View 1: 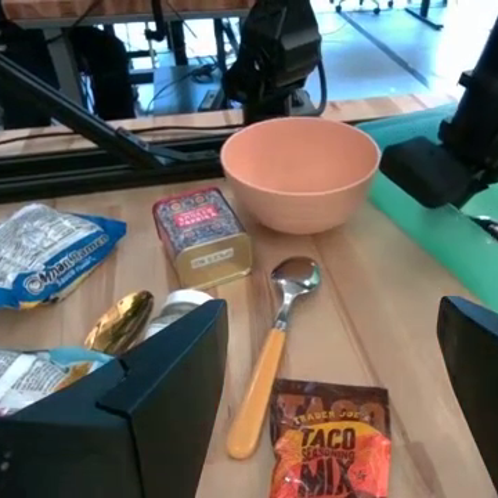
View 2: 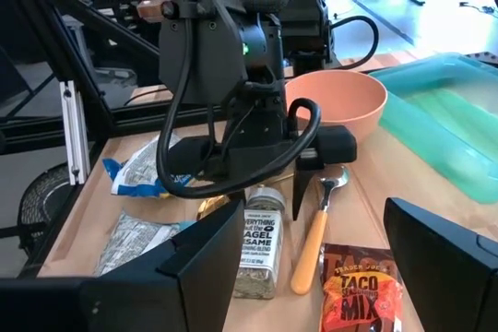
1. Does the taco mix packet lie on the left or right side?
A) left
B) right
B
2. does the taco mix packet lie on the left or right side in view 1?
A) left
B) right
B
